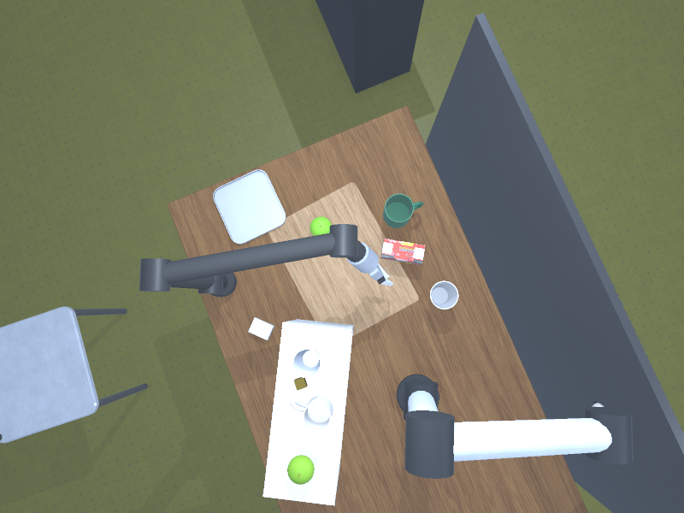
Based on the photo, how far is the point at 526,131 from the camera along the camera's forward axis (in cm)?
115.0

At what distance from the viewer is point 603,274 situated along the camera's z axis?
1.087 meters

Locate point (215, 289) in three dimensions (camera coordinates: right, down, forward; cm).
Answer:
(-36.1, 9.3, 134.5)

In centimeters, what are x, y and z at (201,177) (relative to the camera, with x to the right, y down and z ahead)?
(-70.9, -39.9, 238.8)

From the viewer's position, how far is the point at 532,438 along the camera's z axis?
96.9cm

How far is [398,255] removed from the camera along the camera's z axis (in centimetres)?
141.5

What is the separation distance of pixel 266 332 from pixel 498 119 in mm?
904

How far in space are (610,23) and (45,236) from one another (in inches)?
119.60

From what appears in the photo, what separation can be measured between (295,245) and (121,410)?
167.4 centimetres

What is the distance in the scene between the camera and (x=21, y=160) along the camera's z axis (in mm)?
2438

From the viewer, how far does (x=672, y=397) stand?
86.05 inches

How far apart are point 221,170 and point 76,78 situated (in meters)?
0.925

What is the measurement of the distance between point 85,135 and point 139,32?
0.615m

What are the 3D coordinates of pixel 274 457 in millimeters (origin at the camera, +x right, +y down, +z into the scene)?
(-167, 494, 1162)

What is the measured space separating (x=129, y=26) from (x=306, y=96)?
40.14 inches

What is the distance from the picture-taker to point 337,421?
1.165 meters

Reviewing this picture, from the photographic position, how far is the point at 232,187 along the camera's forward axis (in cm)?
151.9

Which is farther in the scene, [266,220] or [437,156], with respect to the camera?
[437,156]

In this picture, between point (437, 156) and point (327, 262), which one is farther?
point (437, 156)

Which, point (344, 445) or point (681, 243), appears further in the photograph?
point (681, 243)

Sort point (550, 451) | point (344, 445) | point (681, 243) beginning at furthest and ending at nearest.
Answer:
point (681, 243) > point (344, 445) > point (550, 451)

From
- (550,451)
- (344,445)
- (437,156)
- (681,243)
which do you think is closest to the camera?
(550,451)

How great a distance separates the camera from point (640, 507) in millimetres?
1382
